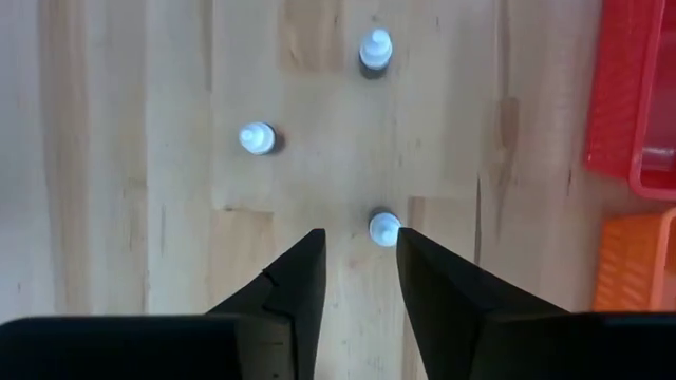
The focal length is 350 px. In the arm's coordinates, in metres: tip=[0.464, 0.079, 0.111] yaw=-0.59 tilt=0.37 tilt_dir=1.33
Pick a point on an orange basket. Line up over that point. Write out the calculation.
Orange basket: at (637, 265)
Where the gripper would land: (376, 221)
Error right in the image ≈ 0.132 m
Error up in the image ≈ -0.021 m
Image right, in the arm's axes = (cos(yaw), sin(yaw)) = (cos(-0.59), sin(-0.59)) = (0.831, -0.556)
Image up, in the arm's axes = (-sin(yaw), cos(yaw)) = (0.556, 0.831)
Move = error right × image right + error up × image up = 0.132 × (0.831, -0.556) + (-0.021) × (0.556, 0.831) = (0.098, -0.091) m
New position = tip + move = (0.464, 0.079) + (0.098, -0.091) = (0.562, -0.012) m
Length of the move = √(0.098² + (-0.091)²) = 0.134 m
Already lined up (within 0.02 m)? 0.134 ≥ 0.02, so no
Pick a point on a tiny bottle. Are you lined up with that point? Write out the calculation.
Tiny bottle: at (376, 43)
Where the gripper would land: (376, 221)
Error right in the image ≈ 0.000 m
Error up in the image ≈ 0.093 m
Image right, in the arm's axes = (cos(yaw), sin(yaw)) = (cos(-0.59), sin(-0.59)) = (0.831, -0.556)
Image up, in the arm's axes = (-sin(yaw), cos(yaw)) = (0.556, 0.831)
Move = error right × image right + error up × image up = 0.000 × (0.831, -0.556) + 0.093 × (0.556, 0.831) = (0.052, 0.077) m
New position = tip + move = (0.464, 0.079) + (0.052, 0.077) = (0.516, 0.156) m
Length of the move = √(0.052² + 0.077²) = 0.093 m
Lined up (within 0.02 m)? 0.093 ≥ 0.02, so no
